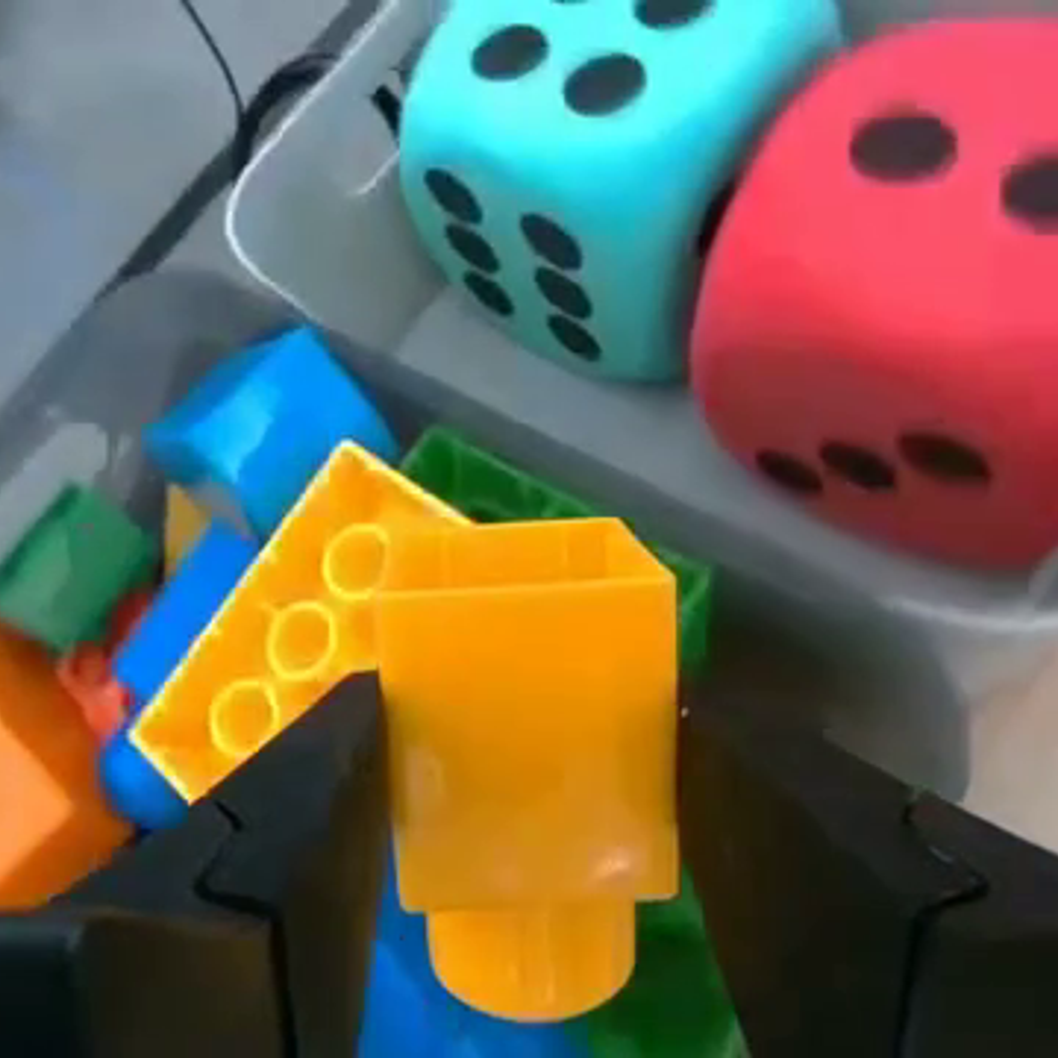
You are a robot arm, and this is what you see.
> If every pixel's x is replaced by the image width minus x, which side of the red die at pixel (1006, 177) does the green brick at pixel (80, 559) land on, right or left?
right
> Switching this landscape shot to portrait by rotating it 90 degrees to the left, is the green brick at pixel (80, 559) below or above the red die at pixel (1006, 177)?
below
